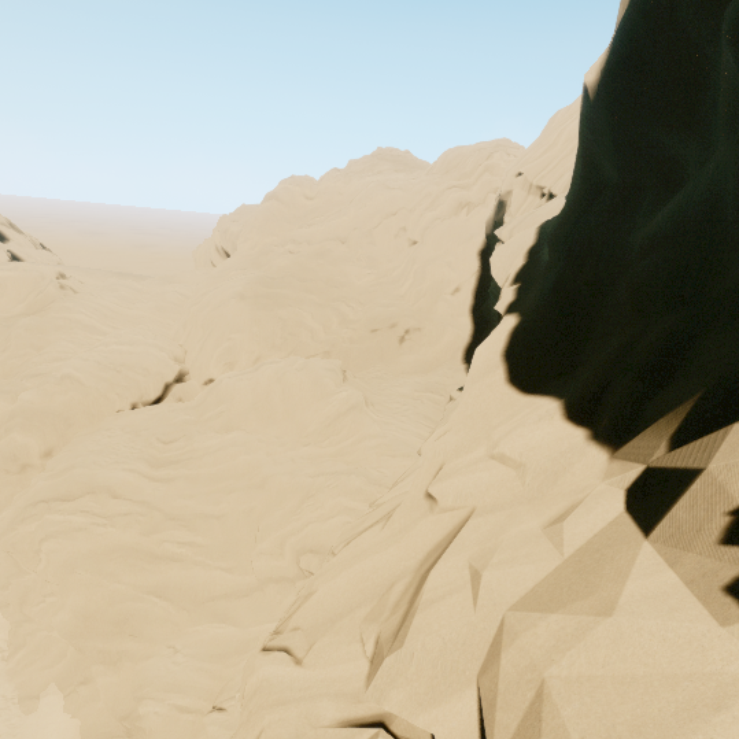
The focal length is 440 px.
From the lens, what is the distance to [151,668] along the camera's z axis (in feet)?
56.5

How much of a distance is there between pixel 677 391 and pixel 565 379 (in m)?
2.60

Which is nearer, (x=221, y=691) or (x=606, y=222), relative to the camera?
(x=606, y=222)

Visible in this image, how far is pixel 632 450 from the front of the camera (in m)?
5.09

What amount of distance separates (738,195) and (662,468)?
2609 millimetres

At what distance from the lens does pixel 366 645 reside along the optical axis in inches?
233

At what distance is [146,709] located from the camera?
16.1 meters

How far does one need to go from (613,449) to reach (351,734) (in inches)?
184

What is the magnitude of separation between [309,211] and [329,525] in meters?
27.0

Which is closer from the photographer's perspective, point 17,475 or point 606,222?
point 606,222

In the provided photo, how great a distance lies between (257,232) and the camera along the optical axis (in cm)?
3570

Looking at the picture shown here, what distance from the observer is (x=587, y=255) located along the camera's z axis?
22.0 ft

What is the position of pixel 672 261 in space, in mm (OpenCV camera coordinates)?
(3366, -1195, 4896)

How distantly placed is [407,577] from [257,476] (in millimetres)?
15782

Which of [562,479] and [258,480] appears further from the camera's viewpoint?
[258,480]

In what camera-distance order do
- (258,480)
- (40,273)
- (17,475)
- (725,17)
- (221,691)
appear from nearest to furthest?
(725,17) → (221,691) → (258,480) → (17,475) → (40,273)

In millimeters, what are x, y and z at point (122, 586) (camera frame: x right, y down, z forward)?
(-10786, 9498, 18924)

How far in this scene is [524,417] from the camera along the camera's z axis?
6.81m

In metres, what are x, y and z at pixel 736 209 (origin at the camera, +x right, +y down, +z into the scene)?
(3.33, -1.45, 4.01)

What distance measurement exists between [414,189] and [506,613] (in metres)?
33.8

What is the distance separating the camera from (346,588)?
7.26 m

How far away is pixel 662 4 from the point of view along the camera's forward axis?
183 inches

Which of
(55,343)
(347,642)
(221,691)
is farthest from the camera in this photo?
(55,343)
